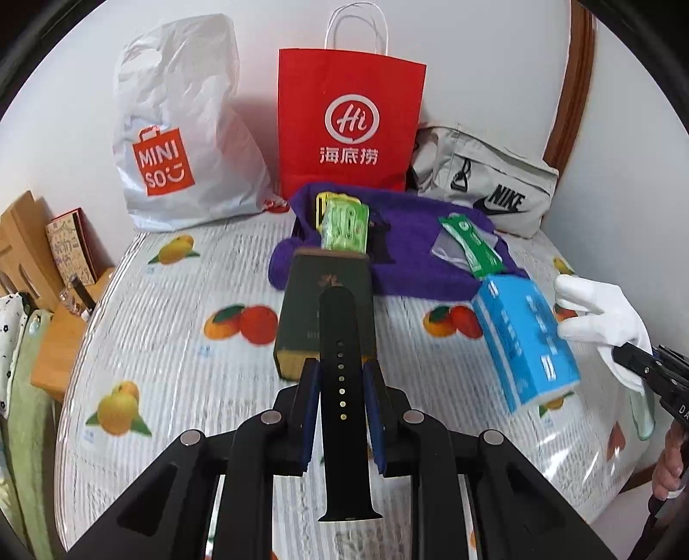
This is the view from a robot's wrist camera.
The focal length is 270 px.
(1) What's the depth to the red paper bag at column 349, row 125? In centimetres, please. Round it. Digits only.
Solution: 37
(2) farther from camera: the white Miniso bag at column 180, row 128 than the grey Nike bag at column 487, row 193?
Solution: no
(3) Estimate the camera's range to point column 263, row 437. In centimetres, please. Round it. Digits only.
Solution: 7
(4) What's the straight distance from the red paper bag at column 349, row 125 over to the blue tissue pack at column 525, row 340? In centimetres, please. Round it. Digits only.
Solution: 38
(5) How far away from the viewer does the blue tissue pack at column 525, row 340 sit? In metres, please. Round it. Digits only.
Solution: 0.22
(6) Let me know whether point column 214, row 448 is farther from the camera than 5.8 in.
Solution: no
